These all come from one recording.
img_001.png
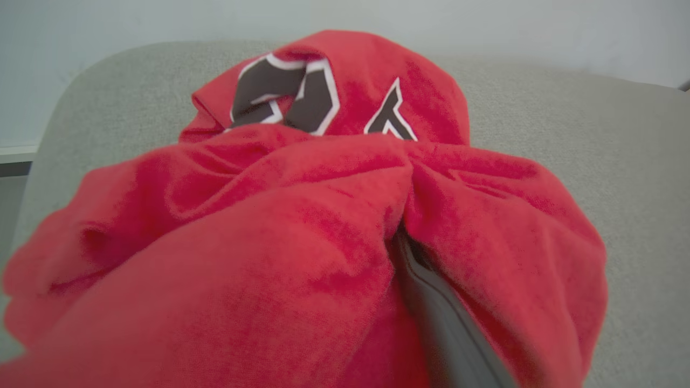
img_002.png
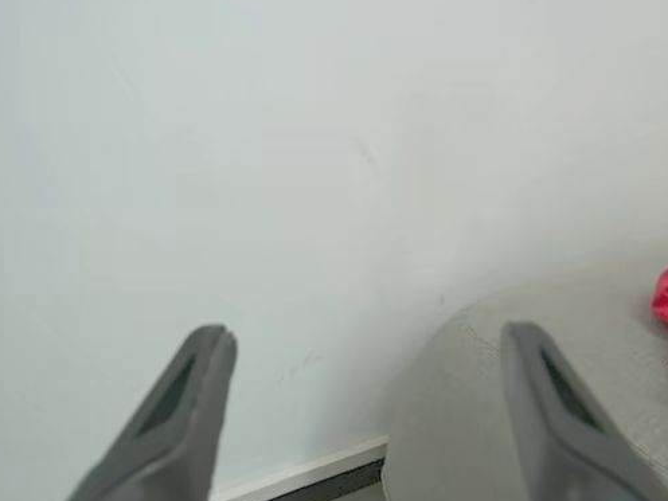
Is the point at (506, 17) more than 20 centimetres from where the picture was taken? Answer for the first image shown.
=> yes
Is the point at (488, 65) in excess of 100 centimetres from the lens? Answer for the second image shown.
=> no
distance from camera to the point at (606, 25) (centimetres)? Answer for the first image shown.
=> 37.0 centimetres
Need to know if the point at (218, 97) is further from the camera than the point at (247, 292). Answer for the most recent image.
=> no
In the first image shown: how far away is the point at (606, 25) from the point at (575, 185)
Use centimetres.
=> 43.8 centimetres
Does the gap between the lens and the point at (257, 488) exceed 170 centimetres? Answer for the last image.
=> no
